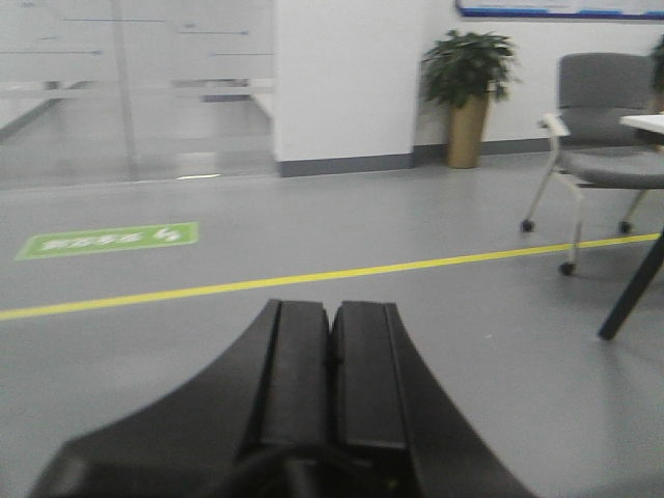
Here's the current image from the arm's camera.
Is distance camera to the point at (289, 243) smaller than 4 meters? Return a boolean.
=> true
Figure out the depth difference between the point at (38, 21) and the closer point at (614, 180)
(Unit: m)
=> 0.63 meters
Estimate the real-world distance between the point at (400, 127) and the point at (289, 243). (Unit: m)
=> 1.63 meters
